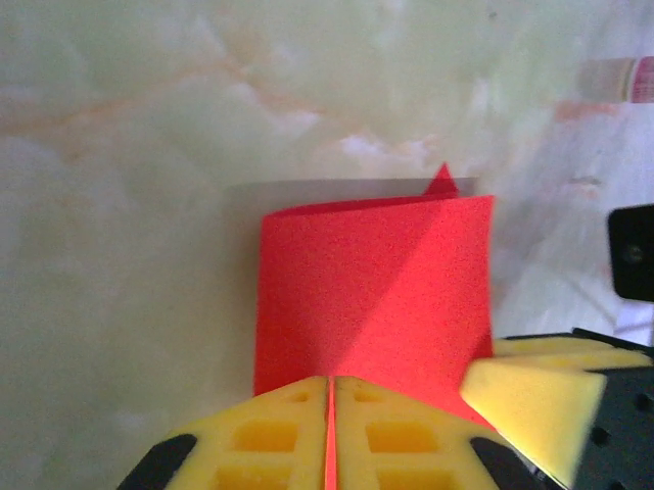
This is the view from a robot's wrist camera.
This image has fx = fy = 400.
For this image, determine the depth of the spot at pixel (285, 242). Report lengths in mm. 81
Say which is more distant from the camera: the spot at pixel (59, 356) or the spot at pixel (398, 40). spot at pixel (398, 40)
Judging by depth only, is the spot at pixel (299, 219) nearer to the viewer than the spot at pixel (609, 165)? Yes.
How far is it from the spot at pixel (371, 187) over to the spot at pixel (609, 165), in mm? 274
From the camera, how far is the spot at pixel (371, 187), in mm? 103
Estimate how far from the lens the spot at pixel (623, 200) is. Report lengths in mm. 366
